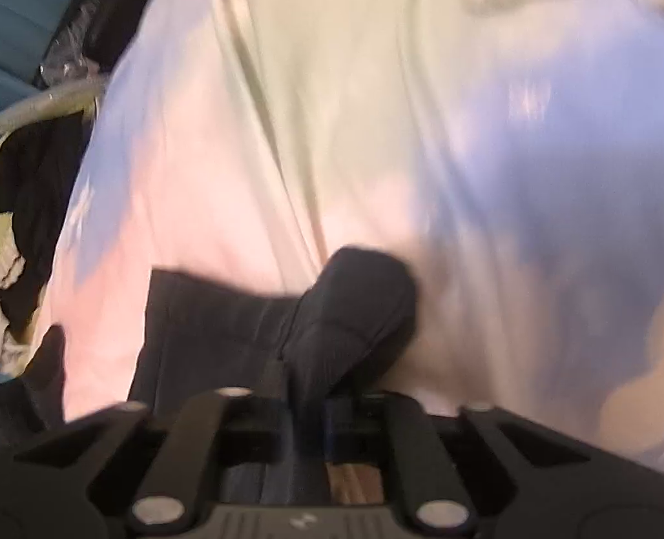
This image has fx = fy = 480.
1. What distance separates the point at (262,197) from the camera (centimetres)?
Approximately 26.0 centimetres.
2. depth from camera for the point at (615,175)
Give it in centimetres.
It's about 13.4 centimetres away.
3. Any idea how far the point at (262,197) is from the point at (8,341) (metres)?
approx 0.991 metres
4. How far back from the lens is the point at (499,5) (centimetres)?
Maybe 17.8 centimetres.
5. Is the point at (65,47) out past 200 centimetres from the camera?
Nope.
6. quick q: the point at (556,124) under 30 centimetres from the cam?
Yep.
